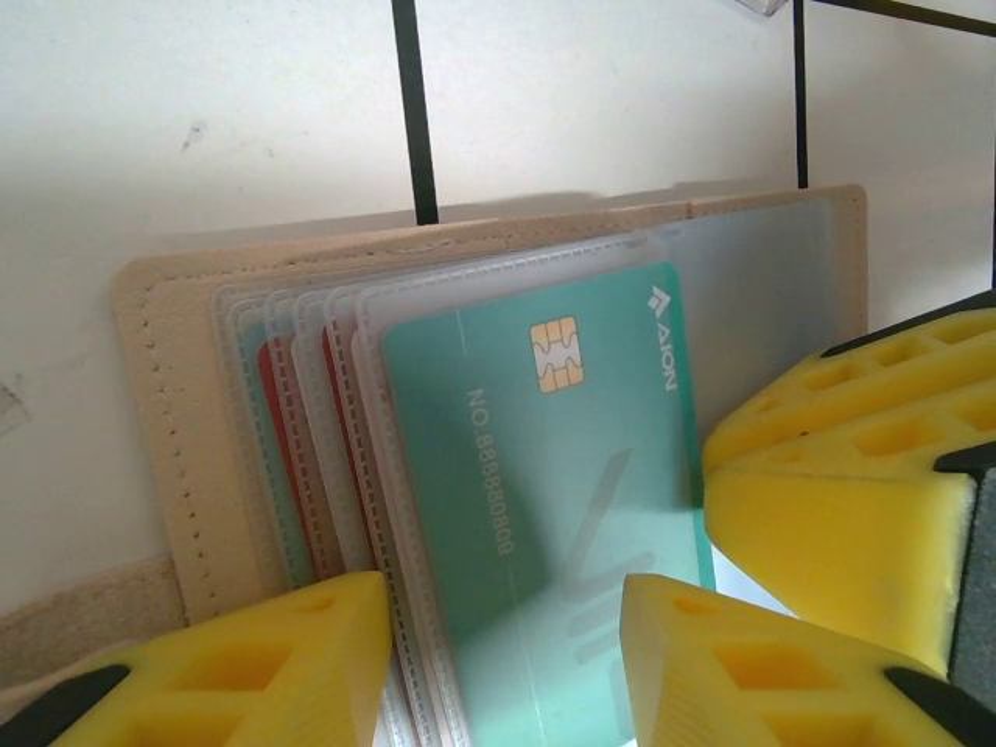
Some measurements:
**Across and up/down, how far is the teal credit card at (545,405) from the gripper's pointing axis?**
6 mm to the right; 25 mm up

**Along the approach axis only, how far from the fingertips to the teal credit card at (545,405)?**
around 16 mm

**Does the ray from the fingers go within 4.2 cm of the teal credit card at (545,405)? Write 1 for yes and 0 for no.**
1

